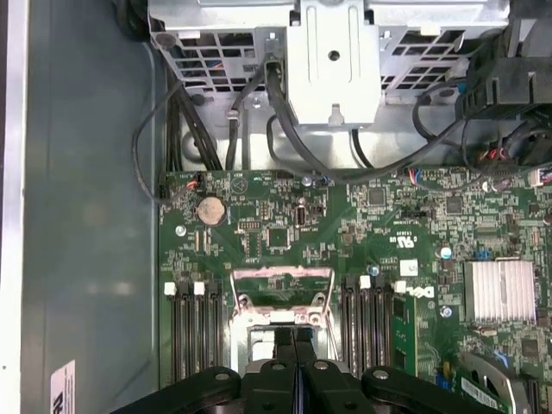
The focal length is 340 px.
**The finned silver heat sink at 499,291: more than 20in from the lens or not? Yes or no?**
No.

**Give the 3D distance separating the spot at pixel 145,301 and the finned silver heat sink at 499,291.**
~9.8in.

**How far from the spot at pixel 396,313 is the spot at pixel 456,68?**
~6.7in.

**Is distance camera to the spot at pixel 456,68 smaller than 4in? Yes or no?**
No.

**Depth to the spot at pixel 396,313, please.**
~9.3in.

